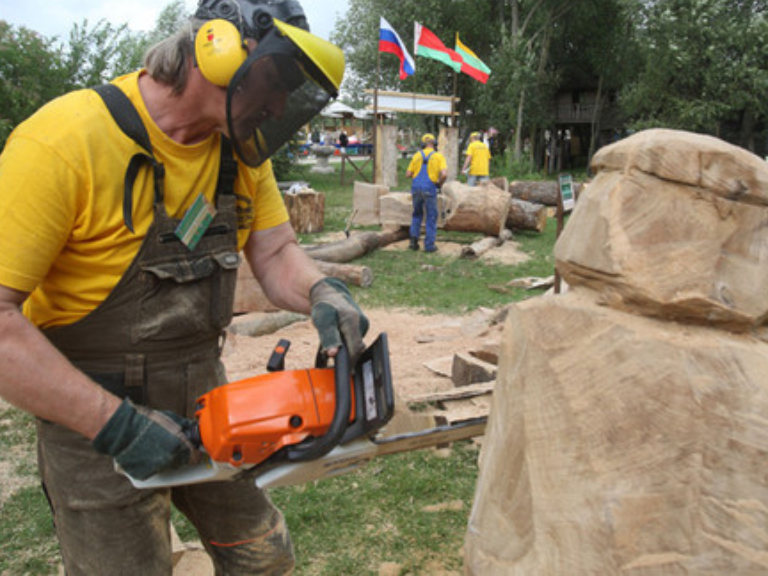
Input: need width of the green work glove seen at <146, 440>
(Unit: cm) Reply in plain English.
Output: Roughly 11 cm.
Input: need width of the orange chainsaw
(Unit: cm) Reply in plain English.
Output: Roughly 24 cm.
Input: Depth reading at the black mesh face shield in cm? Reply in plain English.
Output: 137 cm, roughly.
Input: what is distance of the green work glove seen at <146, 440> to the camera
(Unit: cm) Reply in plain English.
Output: Roughly 123 cm from the viewpoint.
